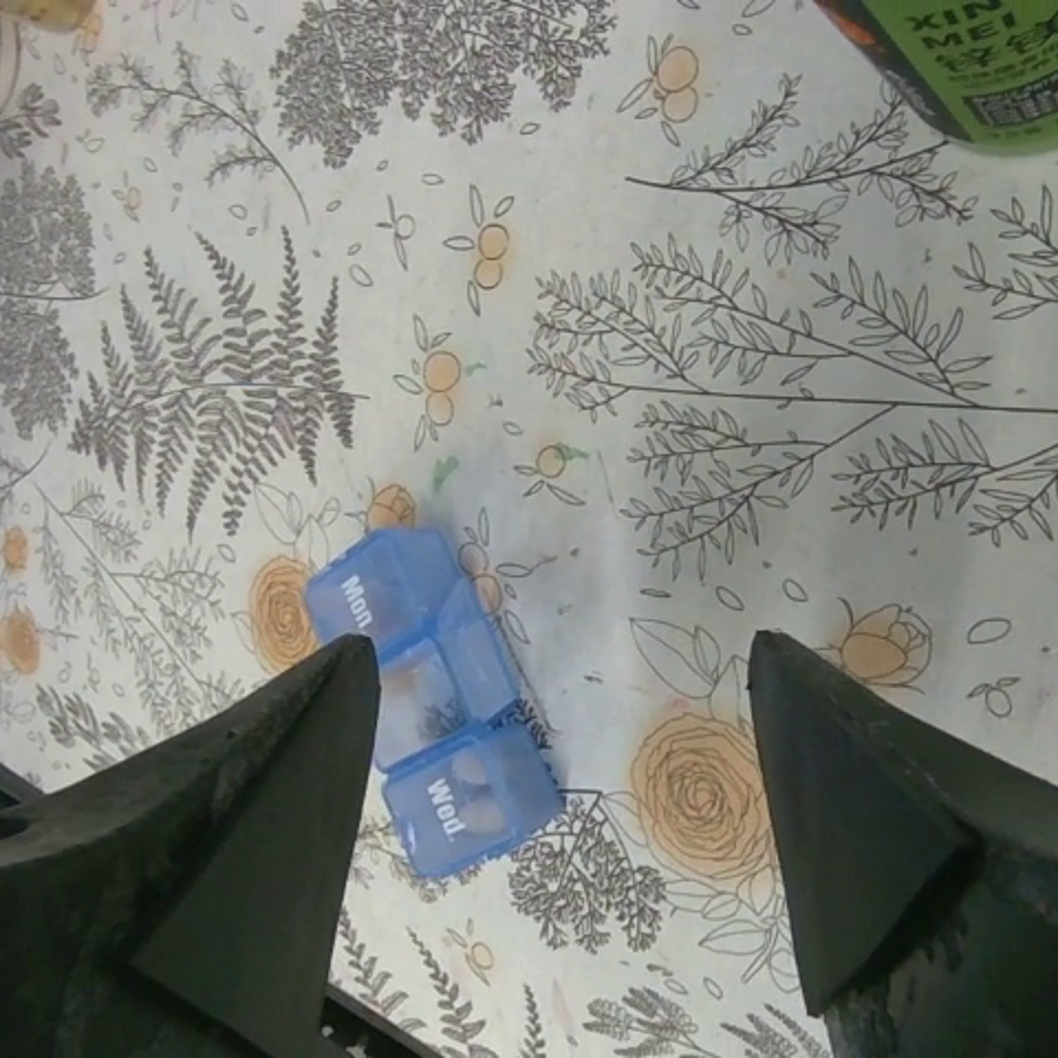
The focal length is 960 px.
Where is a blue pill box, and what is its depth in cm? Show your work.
Pixel: (470, 792)
Edges: (397, 835), (543, 762)
Span in the image = sqrt((543 - 397)**2 + (835 - 762)**2) = 163 px
Real span ~ 4.3 cm
Distance from the camera = focal length * real span / span in the image = 960 * 4.3 / 163 = 25.3 cm
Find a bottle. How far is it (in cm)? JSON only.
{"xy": [1015, 71], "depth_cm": 13.5}
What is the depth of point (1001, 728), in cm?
18.4
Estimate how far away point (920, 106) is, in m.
0.158
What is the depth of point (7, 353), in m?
0.387
